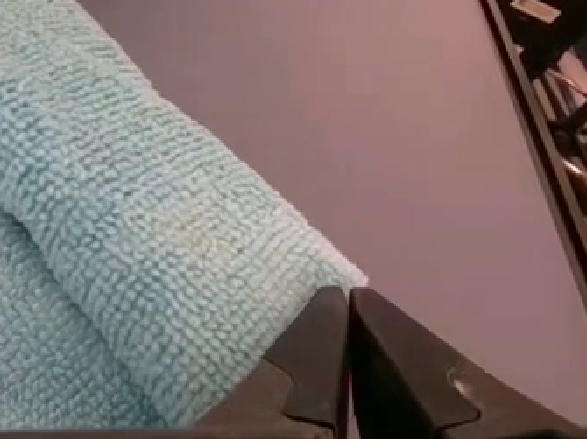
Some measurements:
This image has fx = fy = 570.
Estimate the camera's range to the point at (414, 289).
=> Approx. 13.6 cm
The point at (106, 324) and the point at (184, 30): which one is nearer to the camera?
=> The point at (106, 324)
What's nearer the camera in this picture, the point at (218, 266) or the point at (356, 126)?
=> The point at (218, 266)
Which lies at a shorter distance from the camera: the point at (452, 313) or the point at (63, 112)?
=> The point at (63, 112)
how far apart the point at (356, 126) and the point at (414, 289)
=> Approx. 4.7 cm
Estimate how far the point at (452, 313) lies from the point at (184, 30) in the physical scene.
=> Approx. 9.6 cm
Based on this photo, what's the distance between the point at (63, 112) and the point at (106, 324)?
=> Approx. 4.4 cm
